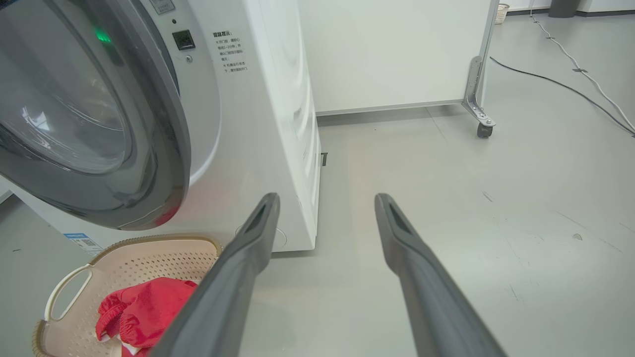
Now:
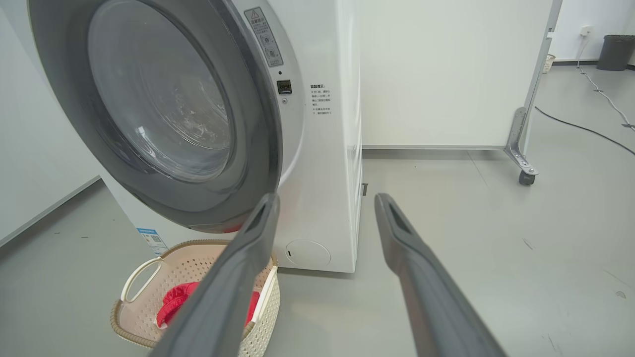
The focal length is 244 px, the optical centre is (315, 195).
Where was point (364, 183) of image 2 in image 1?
[323, 153]
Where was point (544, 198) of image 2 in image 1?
[502, 149]
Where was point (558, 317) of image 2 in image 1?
[520, 268]
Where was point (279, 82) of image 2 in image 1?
[175, 34]
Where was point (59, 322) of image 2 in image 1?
[0, 346]
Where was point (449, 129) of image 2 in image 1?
[405, 86]
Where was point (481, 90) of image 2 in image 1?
[435, 40]
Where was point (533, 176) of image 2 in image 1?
[490, 128]
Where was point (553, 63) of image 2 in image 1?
[507, 13]
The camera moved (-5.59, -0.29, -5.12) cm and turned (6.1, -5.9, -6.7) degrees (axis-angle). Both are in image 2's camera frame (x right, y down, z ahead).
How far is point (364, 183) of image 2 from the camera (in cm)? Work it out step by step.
Same point in image 1: (323, 153)
Lens distortion: small
With the camera's turn undone = (323, 153) rotated by (-6.1, 5.9, 6.7) degrees = (351, 182)
Disparity in x = 351 - 364 = -13 px
Pixels from centre = 351 - 315 = 36 px
Depth = (focal length · move right - pixels from centre · move ahead) / disparity = (244 · (-5.59) - 36 · (-5.12)) / (-13) = (-1363.96 - (-184.32)) / (-13) = -1179.64 / (-13) = 90.7 cm
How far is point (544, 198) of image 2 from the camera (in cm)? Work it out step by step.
Same point in image 1: (502, 149)
Lens distortion: too large to triangulate
Depth ≈ 74.2 cm
